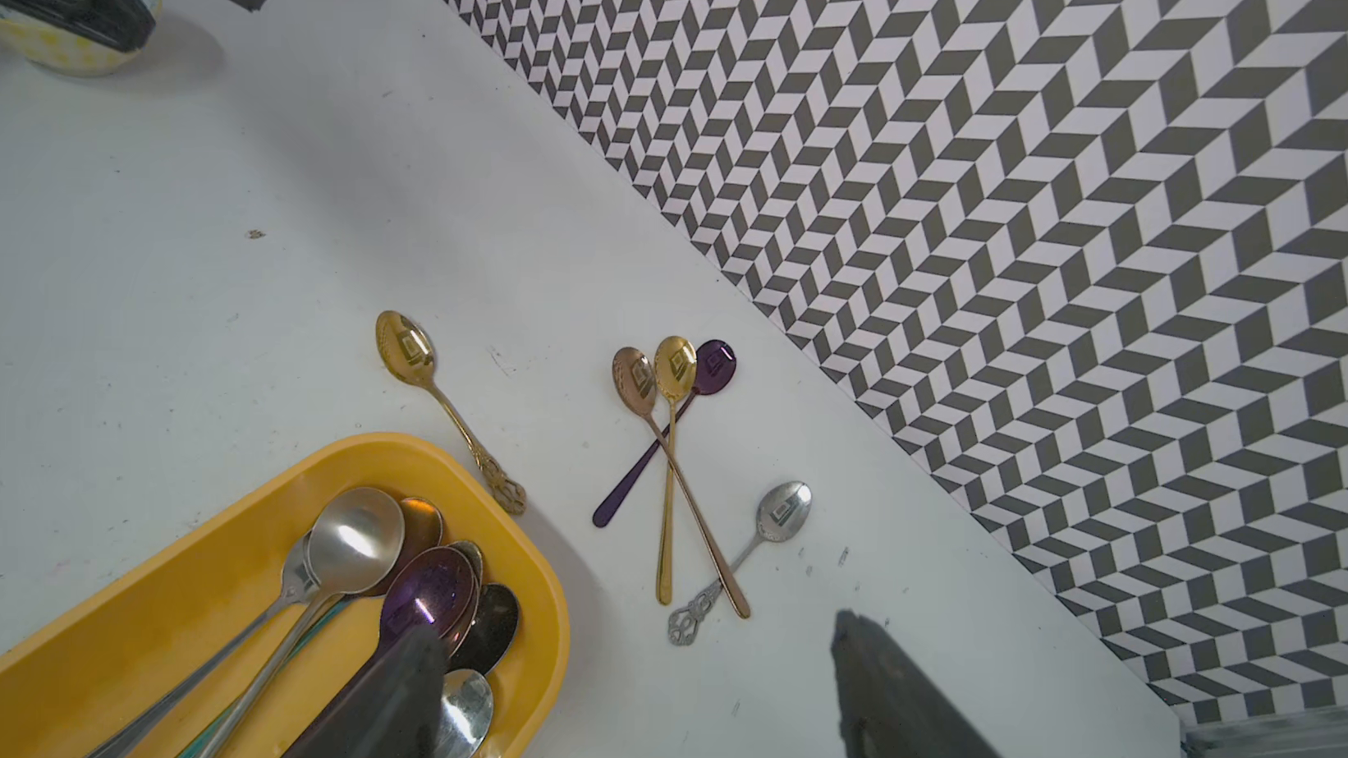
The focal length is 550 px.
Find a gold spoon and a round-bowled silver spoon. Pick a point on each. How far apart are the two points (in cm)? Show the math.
Gold spoon: at (408, 356), depth: about 41.4 cm
Round-bowled silver spoon: at (786, 503), depth: about 46.1 cm
Gap across the image: about 32.1 cm
Depth gap = 46.1 - 41.4 = 4.7 cm
Straight-line distance = sqrt(gap across the image^2 + depth gap^2) = sqrt(32.1^2 + 4.7^2) = 32.4 cm
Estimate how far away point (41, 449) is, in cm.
29.7
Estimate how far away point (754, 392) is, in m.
0.541
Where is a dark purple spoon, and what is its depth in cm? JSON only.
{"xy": [714, 356], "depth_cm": 53.3}
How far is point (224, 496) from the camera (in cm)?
31.6
